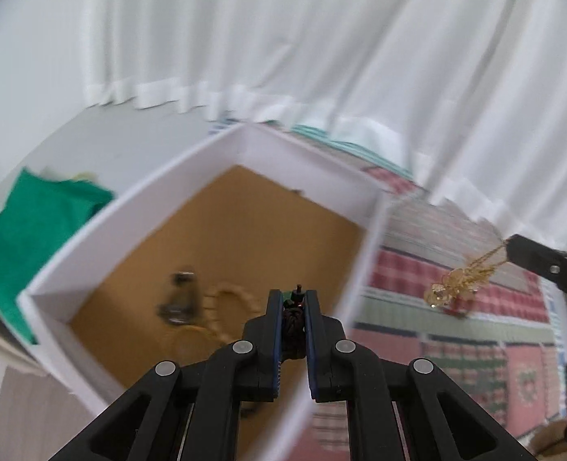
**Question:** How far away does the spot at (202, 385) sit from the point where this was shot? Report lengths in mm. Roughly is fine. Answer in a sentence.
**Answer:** From where the picture was taken, the spot at (202, 385) is about 62 millimeters away.

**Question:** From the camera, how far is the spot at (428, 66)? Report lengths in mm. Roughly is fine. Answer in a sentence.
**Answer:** Seen from the camera, the spot at (428, 66) lies at a depth of 434 millimeters.

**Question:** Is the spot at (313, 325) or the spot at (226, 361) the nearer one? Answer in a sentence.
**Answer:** For the spot at (313, 325) versus the spot at (226, 361), closer to the camera is the spot at (226, 361).

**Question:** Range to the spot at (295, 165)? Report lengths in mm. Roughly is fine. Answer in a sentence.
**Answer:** The spot at (295, 165) is at a depth of 448 millimeters.

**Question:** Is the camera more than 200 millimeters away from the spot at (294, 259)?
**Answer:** yes

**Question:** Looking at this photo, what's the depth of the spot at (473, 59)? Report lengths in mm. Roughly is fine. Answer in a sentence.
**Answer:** In camera coordinates, the spot at (473, 59) has a depth of 350 millimeters.

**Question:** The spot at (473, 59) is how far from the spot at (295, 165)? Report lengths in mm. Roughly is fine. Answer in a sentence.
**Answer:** Measured point to point, the spot at (295, 165) and the spot at (473, 59) are 507 millimeters apart.

